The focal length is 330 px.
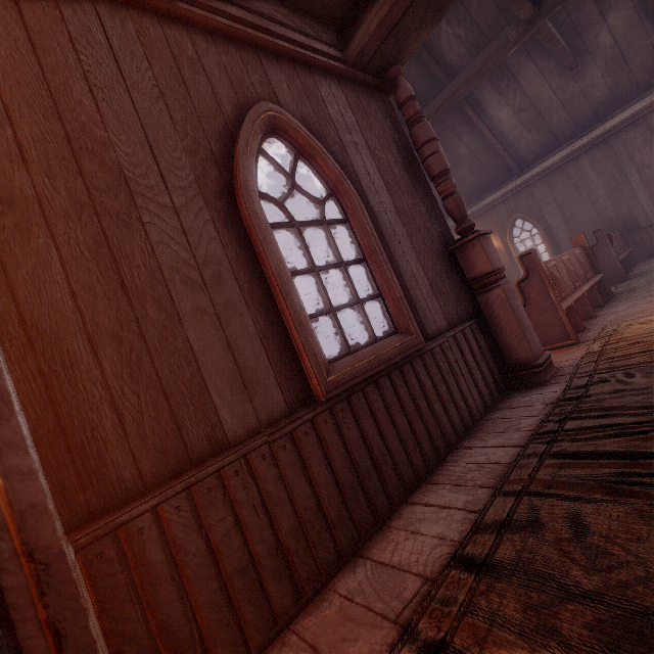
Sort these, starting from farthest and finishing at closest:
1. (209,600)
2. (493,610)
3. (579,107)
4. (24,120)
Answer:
(579,107) > (24,120) > (209,600) > (493,610)

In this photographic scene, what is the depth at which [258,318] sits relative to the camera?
2010mm

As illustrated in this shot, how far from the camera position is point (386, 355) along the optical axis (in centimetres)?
246

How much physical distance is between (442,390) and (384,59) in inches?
140

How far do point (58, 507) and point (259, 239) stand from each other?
162cm

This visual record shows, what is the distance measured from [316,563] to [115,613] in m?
0.90

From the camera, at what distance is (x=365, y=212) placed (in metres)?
2.86

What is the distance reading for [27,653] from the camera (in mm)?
372

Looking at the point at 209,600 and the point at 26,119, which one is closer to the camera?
the point at 209,600

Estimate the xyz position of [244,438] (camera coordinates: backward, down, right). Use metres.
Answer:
(-1.74, 0.60, -0.44)

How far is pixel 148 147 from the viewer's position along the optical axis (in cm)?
193

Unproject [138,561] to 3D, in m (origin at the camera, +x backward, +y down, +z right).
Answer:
(-1.31, 0.94, -0.75)

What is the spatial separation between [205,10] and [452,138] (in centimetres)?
1081

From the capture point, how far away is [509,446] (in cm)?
235

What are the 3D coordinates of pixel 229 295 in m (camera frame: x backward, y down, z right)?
(-1.94, -0.19, -0.58)

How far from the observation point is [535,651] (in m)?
1.01

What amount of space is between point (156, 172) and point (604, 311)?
6.45 m

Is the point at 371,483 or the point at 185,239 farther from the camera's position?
the point at 371,483

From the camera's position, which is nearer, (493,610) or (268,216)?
(493,610)

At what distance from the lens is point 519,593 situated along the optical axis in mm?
1207

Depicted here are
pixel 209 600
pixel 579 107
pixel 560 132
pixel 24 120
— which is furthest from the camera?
pixel 560 132

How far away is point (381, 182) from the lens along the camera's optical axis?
332 centimetres

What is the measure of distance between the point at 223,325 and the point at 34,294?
820 millimetres
